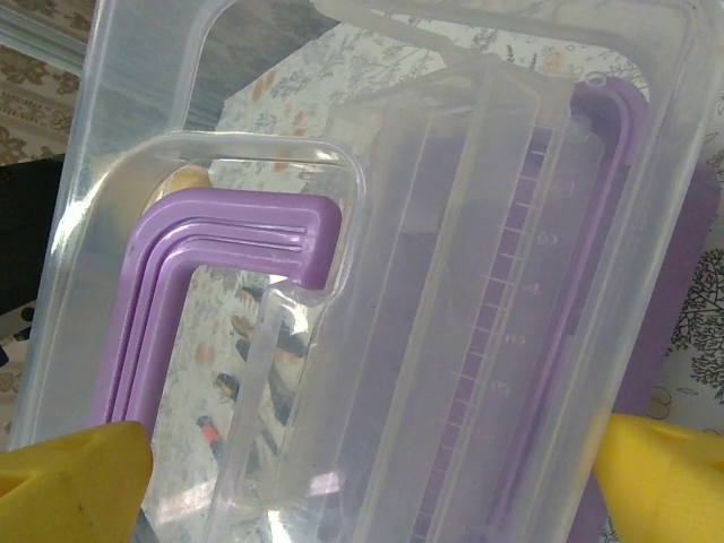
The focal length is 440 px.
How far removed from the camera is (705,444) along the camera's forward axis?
0.074 meters

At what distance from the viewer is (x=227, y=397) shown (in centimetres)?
54.6

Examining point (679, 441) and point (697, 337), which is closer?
point (679, 441)

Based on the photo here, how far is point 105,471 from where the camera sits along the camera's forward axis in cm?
7.8

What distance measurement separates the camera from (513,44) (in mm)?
316

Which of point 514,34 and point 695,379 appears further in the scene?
point 514,34

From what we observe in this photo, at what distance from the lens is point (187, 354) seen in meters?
0.683

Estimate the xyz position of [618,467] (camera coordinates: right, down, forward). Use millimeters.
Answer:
(49, 38, 85)

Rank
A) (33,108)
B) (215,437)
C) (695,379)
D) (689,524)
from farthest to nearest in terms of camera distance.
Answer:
(33,108) → (215,437) → (695,379) → (689,524)

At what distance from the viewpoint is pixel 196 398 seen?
0.621 metres

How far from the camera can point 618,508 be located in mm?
85

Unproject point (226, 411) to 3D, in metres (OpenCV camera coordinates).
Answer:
(-0.170, 0.172, 0.542)

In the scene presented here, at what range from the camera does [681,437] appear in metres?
0.078

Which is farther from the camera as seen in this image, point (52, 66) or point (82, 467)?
point (52, 66)

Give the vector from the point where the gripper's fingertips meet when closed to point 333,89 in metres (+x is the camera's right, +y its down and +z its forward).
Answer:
(-0.038, -0.241, 0.407)

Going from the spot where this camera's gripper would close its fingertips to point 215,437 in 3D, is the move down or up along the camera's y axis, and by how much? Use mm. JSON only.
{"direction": "down", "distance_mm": 173}

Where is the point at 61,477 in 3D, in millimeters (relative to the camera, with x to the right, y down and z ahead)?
(-48, 32, 68)

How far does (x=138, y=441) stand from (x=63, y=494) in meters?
0.021

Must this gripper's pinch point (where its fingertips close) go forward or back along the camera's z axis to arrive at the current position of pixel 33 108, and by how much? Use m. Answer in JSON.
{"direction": "forward", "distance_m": 0.600}

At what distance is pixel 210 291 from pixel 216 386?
15.0 cm

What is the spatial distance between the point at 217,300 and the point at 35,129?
0.419 metres

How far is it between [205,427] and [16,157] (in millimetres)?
519

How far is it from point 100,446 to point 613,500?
0.098 meters

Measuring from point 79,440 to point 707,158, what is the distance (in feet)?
0.877

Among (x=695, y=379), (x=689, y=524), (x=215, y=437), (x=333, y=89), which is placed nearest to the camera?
(x=689, y=524)

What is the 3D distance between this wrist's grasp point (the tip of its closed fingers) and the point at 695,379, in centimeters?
18.1

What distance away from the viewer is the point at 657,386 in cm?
20.7
